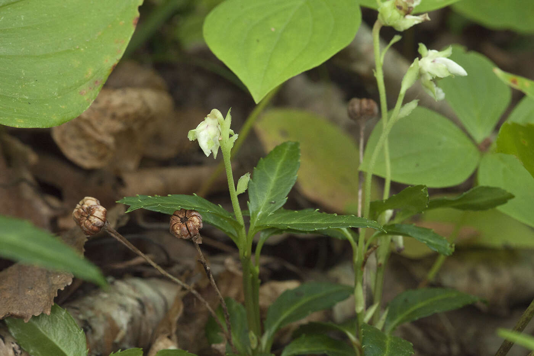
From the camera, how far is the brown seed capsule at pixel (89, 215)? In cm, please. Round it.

approximately 11 centimeters

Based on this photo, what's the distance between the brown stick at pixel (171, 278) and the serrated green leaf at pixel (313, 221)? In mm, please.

approximately 32 millimeters

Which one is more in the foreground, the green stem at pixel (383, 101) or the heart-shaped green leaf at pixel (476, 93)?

the green stem

